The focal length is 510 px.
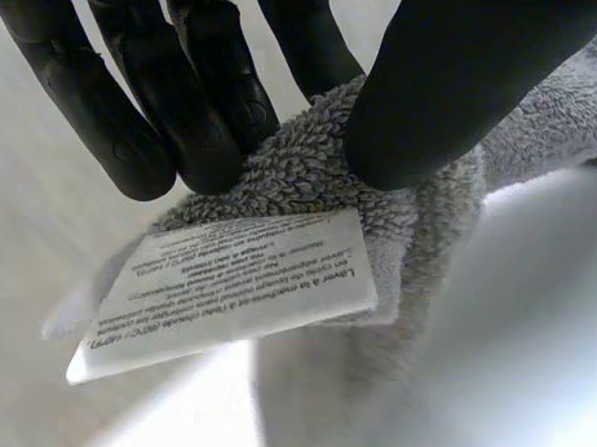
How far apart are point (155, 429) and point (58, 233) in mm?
259

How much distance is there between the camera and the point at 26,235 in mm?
542

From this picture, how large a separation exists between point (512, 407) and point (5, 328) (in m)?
0.504

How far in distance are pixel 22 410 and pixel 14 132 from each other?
1.016 ft

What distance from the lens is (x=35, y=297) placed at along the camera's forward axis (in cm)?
55.1

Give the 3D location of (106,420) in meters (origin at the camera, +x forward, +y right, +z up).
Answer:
(0.590, -0.225, -0.231)

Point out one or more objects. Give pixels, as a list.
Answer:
- white label [240, 292]

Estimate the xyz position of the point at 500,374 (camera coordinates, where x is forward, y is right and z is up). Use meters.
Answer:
(0.340, 0.130, -0.097)

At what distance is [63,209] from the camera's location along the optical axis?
0.554 metres

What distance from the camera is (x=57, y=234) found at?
0.554 m

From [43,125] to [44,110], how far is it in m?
0.017

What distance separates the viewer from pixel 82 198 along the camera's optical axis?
1.838ft

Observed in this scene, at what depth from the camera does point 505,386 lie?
0.331 metres

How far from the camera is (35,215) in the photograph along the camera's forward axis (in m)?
0.543

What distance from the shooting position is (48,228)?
55.0cm
